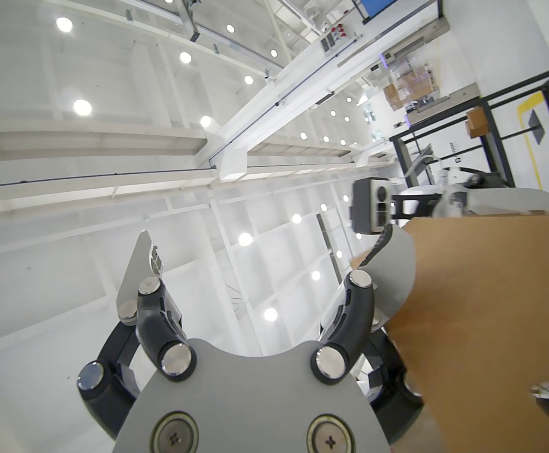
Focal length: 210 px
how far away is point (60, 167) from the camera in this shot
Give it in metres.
2.302
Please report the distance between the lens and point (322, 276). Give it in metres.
4.854
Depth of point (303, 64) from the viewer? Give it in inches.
110.8
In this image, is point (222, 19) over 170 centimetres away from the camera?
Yes
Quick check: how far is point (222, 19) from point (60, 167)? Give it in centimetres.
416.7
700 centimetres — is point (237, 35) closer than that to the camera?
Yes
